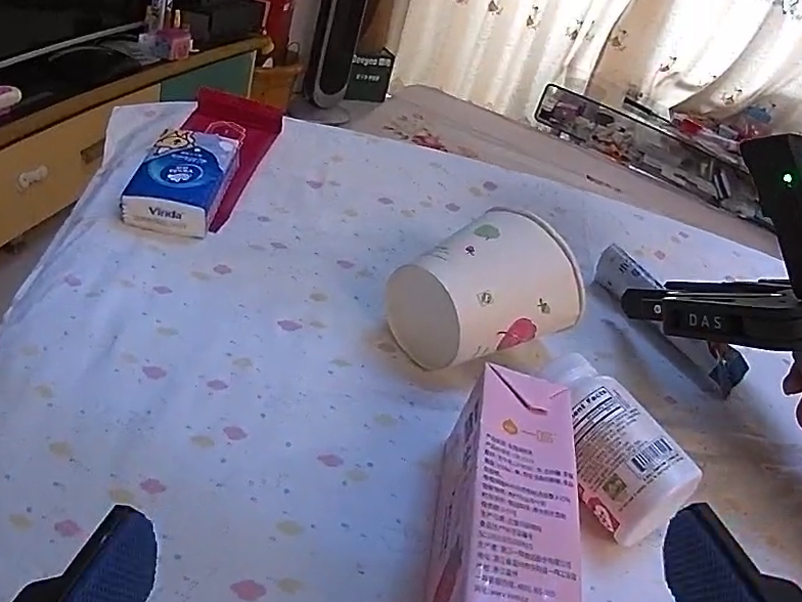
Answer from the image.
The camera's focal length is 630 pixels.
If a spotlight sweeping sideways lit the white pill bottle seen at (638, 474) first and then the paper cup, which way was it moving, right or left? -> left
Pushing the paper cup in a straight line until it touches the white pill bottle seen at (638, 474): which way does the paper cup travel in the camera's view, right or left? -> right
